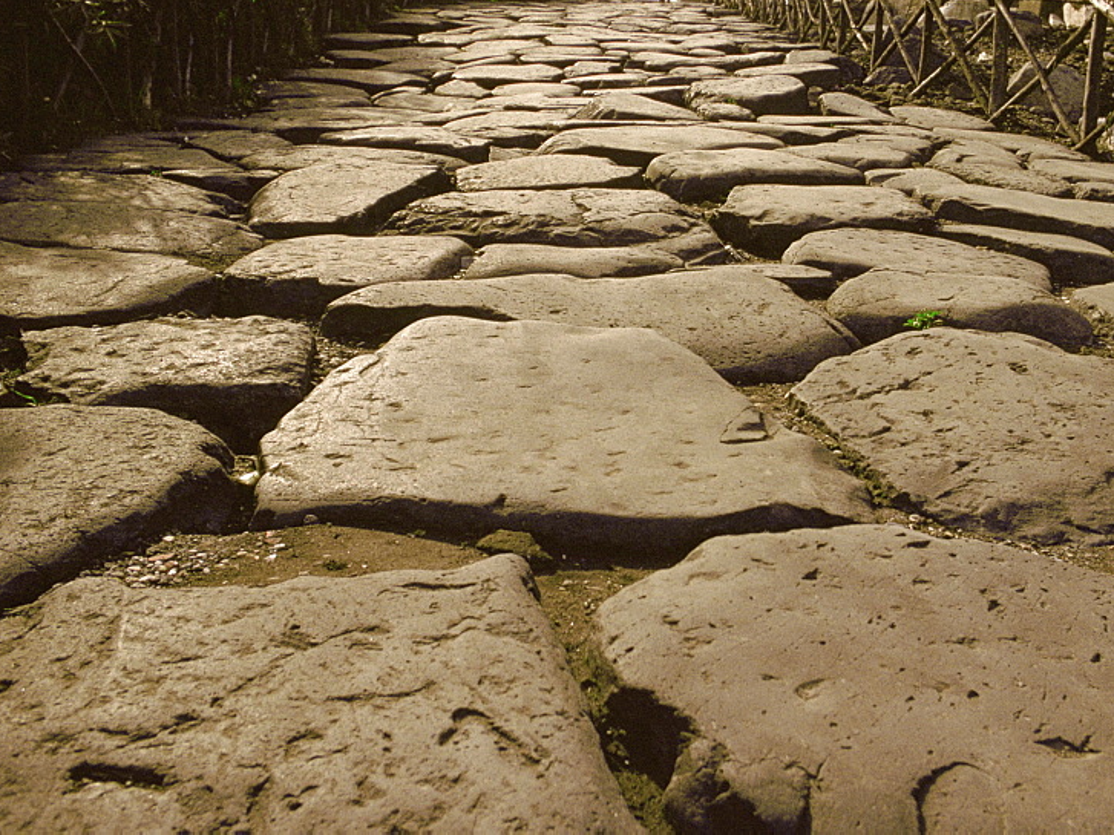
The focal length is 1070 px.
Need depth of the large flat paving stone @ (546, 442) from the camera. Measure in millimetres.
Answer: Approx. 1248 millimetres.
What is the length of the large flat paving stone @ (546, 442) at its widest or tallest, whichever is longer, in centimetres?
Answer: Approx. 69.0 centimetres.
